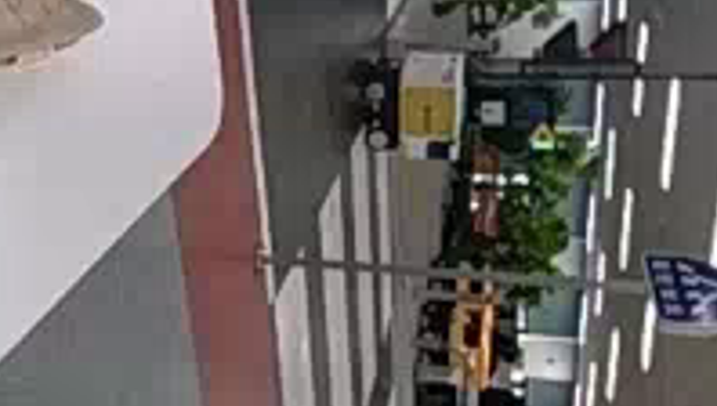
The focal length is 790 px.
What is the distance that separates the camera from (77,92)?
0.418 meters

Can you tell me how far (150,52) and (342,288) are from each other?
15.455 feet

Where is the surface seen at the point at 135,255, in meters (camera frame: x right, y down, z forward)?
(-0.654, 0.155, 2.251)

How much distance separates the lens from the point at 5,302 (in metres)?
0.364

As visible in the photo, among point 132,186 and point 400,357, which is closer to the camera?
point 132,186

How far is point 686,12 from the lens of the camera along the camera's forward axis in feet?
26.758

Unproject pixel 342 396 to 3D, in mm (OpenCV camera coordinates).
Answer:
(-127, 1269, 5300)

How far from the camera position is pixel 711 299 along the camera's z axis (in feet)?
9.839

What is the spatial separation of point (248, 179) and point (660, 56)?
741.0 cm

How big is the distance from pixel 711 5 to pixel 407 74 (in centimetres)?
322.2

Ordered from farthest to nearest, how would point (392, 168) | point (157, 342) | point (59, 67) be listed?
1. point (392, 168)
2. point (157, 342)
3. point (59, 67)

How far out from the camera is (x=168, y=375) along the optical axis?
251.8 cm

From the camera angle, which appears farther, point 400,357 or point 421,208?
point 421,208

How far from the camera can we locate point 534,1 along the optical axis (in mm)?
8784

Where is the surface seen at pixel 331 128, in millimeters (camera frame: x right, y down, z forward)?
(-178, -456, 4821)

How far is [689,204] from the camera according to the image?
7.806m

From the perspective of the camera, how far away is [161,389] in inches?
97.62

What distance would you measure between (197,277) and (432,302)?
6020 mm

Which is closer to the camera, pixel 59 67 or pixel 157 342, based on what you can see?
pixel 59 67

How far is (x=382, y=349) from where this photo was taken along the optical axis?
22.550 ft

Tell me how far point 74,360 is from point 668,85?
8.237 metres

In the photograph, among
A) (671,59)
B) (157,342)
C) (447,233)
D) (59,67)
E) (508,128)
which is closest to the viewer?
(59,67)

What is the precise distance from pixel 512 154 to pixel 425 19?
5855 millimetres
